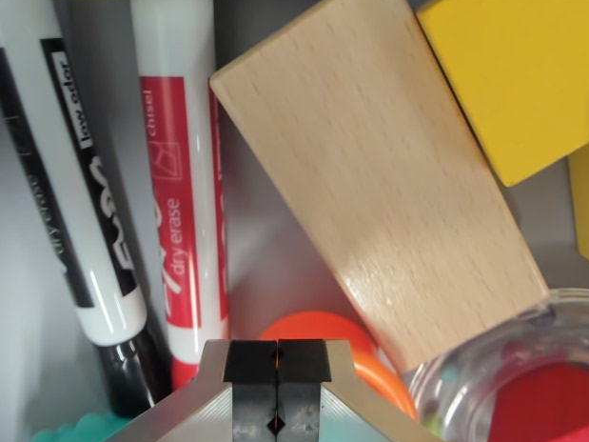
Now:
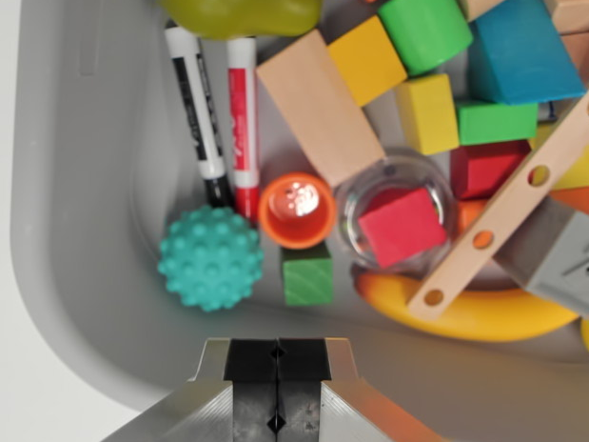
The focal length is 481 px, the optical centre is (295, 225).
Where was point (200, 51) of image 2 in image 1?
[61, 34]
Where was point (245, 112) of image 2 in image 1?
[188, 191]
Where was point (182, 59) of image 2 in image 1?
[1, 55]
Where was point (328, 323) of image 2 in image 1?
out of view
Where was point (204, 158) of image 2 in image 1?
[86, 303]
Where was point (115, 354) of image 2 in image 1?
out of view
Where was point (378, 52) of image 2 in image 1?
[575, 29]
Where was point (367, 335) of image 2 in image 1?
out of view
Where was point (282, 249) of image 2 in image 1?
out of view
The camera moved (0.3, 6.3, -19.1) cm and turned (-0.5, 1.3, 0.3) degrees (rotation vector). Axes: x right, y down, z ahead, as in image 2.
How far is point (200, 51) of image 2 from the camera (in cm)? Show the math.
Same point in image 1: (61, 34)
Lens distortion: small
With the camera's turn undone = (61, 34) rotated by (0.5, -1.3, -0.3) degrees = (45, 28)
Parallax in x = 45 - 200 = -155 px
Pixels from centre = 45 - 295 = -250 px
Depth = (focal length * move right - pixels from centre * move ahead) / parallax = (481 * 0.3 - (-250) * (-19.1)) / (-155) = (144.3 - 4775) / (-155) = -4630.7 / (-155) = 29.9 cm
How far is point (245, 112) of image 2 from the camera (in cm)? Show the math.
Same point in image 1: (188, 191)
Lens distortion: small
With the camera's turn undone = (188, 191) rotated by (0.5, -1.3, -0.3) degrees = (176, 187)
Parallax in y = 187 - 112 = 75 px
Pixels from centre = 187 - 225 = -38 px
Depth = (focal length * move down - pixels from centre * move ahead) / parallax = (481 * 6.3 - (-38) * (-19.1)) / 75 = (3030.3 - 725.8) / 75 = 2304.5 / 75 = 30.7 cm
